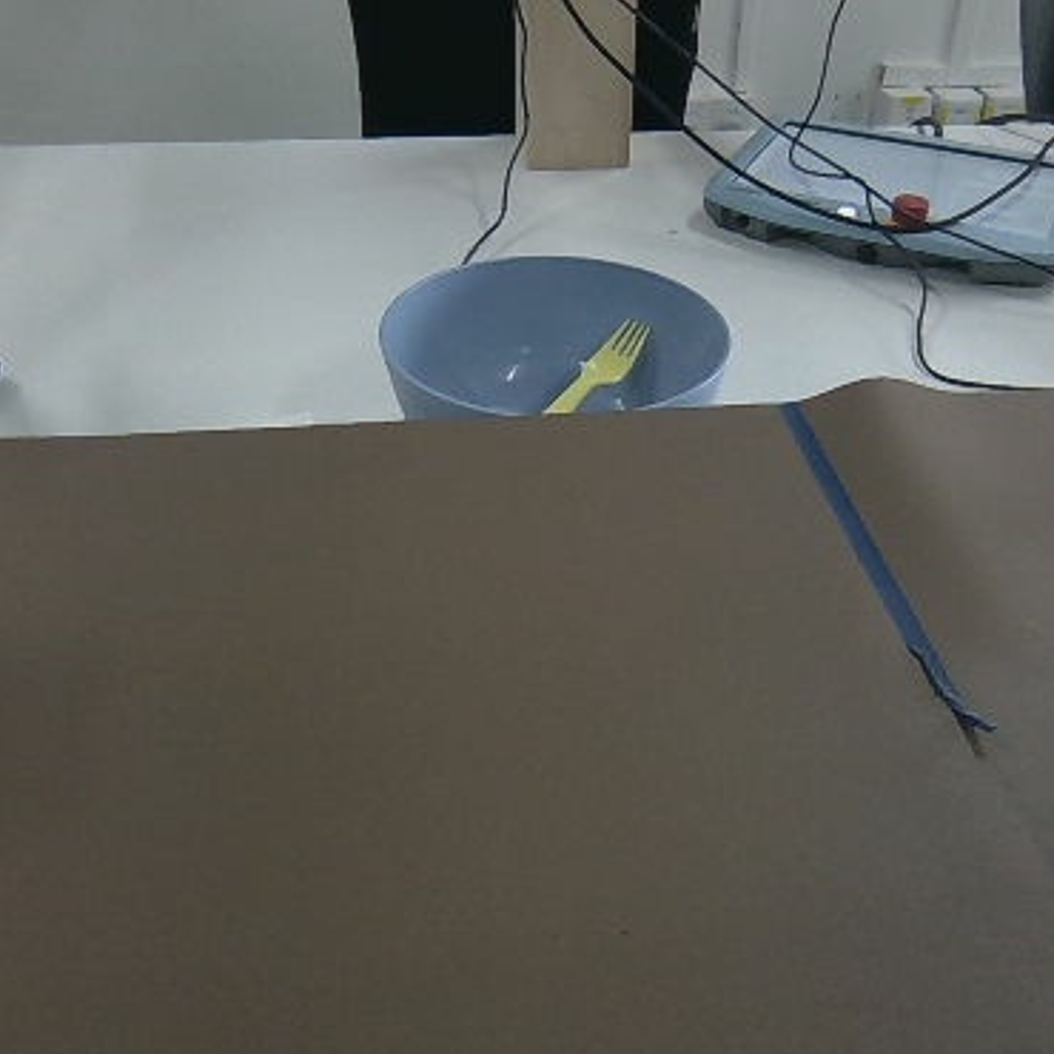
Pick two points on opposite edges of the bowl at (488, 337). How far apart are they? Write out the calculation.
Physical size ≈ 19.5 cm
Edges: (380, 340), (727, 329)
Size in pixels = √((727 − 380)² + (340 − 329)²) = 347 px
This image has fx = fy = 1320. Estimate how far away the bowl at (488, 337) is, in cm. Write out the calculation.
Distance = focal length × physical size / size in pixels = 1320 × 19.5 / 347 = 74.2 cm
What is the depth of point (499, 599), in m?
0.54
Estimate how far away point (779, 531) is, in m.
0.59
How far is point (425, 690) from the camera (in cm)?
49.9
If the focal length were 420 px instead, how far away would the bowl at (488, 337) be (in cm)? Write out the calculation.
Distance = focal length × physical size / size in pixels = 420 × 19.5 / 347 = 23.6 cm
